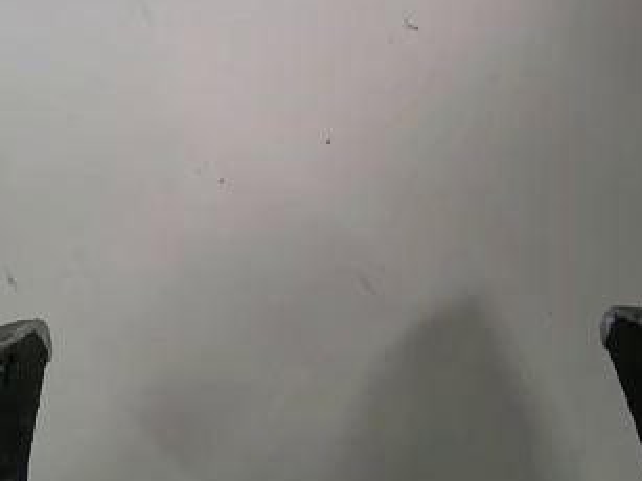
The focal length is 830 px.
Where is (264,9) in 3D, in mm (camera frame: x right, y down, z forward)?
(-11, -43, 155)

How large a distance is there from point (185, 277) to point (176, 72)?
4.1 centimetres

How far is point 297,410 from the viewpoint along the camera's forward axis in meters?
0.116

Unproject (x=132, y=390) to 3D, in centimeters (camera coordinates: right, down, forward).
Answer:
(-2.7, 2.1, 11.4)

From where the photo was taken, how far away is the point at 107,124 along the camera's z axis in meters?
0.139

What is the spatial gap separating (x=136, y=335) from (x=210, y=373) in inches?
0.48

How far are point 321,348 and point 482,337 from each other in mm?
24

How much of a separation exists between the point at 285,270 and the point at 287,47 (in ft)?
0.151

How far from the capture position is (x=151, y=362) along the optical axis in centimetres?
11.7

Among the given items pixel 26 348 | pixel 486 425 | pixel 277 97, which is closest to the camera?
pixel 26 348

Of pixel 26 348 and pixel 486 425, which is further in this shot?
pixel 486 425

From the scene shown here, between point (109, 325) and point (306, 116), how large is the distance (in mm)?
50

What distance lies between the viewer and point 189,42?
0.149 meters

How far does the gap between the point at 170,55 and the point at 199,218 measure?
35mm

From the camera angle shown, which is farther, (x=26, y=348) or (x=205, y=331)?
(x=205, y=331)

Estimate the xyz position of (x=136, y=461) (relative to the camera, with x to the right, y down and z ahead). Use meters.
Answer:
(-0.025, 0.030, 0.109)

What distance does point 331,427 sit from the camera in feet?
0.379

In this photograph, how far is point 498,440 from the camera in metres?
0.116

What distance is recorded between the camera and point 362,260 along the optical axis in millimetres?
130

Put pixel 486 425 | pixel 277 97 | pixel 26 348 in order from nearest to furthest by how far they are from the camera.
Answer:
pixel 26 348
pixel 486 425
pixel 277 97

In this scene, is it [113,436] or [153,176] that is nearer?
[113,436]

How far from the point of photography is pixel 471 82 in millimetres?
150

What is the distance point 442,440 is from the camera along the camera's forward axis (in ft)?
0.380
